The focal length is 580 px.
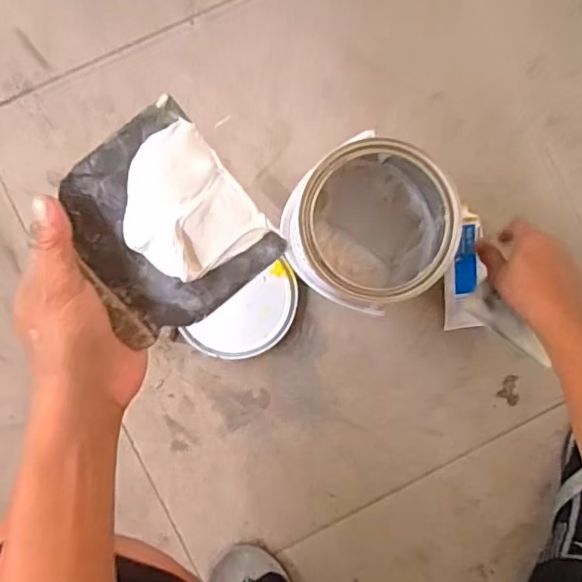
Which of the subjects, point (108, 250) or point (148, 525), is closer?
point (108, 250)

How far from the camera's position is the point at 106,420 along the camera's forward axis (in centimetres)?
33.4

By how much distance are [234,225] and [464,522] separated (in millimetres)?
521

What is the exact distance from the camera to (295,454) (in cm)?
69.0

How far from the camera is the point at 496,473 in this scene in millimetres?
691

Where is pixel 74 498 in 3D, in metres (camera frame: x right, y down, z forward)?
(-0.118, 0.113, 0.316)

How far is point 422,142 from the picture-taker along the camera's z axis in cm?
69.0

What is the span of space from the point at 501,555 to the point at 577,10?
0.66 m

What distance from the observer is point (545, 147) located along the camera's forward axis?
2.294 ft

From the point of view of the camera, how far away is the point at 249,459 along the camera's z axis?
0.69 m

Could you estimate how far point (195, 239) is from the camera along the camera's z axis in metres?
0.34

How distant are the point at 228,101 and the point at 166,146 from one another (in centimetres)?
36.5

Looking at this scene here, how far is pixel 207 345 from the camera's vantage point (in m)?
0.66

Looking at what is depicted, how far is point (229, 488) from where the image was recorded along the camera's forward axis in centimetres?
68.3

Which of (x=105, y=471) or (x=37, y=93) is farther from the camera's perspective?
(x=37, y=93)

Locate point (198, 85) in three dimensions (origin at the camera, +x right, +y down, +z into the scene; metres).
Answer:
(-0.106, -0.236, 0.667)

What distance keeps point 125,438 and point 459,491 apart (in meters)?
0.40

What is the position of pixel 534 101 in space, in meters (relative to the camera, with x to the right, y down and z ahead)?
(0.293, -0.229, 0.699)

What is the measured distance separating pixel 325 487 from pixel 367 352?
0.556 feet

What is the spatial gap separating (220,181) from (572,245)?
0.52 metres
